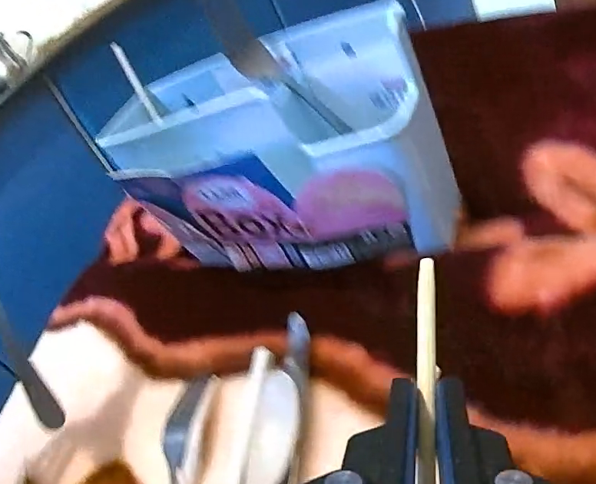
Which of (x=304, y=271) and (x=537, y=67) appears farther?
(x=537, y=67)

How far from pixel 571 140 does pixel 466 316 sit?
0.438 ft

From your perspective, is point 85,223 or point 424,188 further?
point 85,223

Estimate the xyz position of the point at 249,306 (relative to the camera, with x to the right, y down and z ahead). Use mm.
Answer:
(-28, 36, 267)

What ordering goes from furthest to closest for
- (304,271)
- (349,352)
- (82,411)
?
1. (82,411)
2. (304,271)
3. (349,352)

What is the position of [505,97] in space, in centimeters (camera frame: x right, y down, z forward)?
(14.1, -10.5, 29.8)

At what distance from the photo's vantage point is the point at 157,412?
249 millimetres

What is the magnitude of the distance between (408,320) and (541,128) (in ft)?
0.50

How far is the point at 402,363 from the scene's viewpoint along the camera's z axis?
192 millimetres

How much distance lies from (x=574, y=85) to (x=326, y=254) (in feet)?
0.68

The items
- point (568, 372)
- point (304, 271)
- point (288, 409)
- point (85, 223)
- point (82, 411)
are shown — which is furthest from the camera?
point (85, 223)

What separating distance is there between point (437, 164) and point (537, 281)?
82mm

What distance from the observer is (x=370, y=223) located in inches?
9.08

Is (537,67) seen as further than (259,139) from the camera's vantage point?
Yes

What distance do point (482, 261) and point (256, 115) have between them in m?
0.12

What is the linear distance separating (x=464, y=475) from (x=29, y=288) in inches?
32.20

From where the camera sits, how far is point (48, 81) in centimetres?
67.2

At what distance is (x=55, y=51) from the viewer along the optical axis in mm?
648

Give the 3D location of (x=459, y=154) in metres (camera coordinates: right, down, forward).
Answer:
(0.098, -0.055, 0.277)

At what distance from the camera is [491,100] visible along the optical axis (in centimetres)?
30.4

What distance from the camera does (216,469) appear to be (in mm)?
202

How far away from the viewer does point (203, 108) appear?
21.2 cm

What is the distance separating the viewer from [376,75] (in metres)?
0.23
